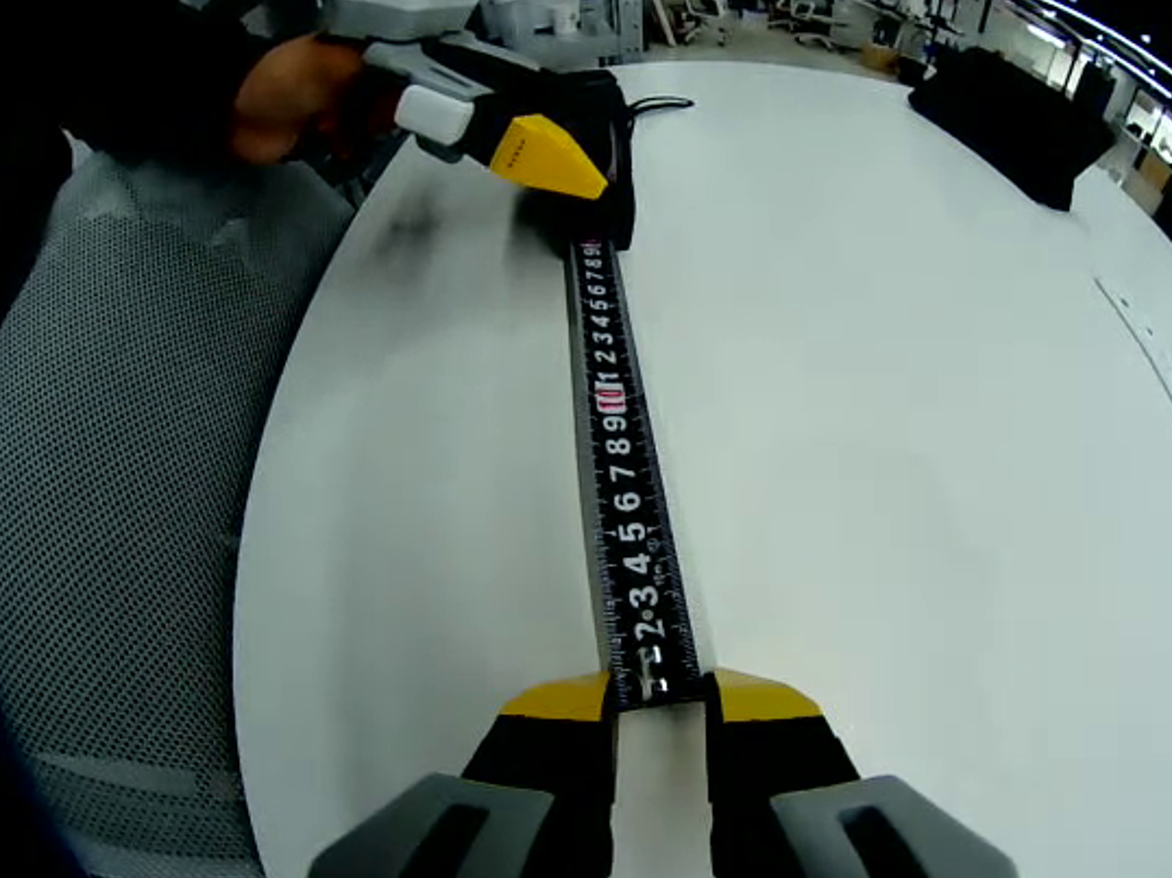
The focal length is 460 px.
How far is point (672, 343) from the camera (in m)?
0.185
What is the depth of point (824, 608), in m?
0.133
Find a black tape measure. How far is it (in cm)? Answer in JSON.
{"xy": [637, 580], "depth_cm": 12.7}
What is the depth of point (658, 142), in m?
0.282
